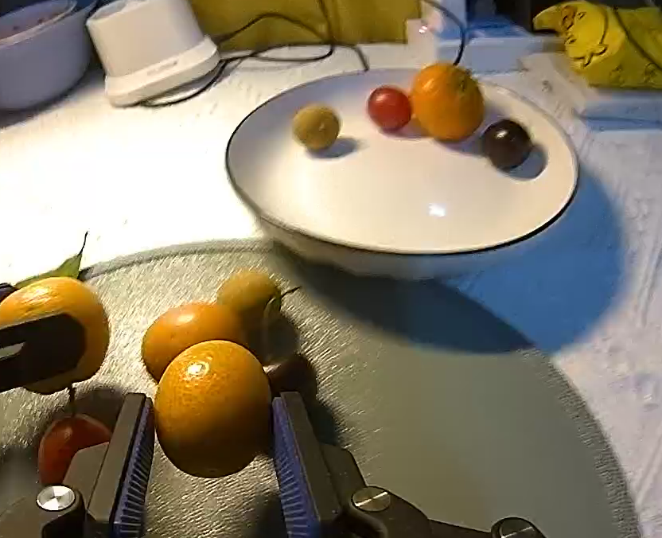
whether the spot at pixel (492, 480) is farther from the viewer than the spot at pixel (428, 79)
no
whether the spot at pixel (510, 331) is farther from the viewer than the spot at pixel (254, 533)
yes
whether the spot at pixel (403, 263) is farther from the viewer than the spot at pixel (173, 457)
yes
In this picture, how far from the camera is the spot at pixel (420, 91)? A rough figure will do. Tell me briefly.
Roughly 26 centimeters from the viewpoint.
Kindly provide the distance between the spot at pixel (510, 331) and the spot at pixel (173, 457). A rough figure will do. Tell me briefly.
Around 14 centimeters, point to point.
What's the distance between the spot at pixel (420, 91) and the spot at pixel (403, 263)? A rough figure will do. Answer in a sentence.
My estimate is 13 centimeters.
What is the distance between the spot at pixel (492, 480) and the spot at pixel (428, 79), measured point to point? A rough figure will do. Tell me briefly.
~20 centimeters
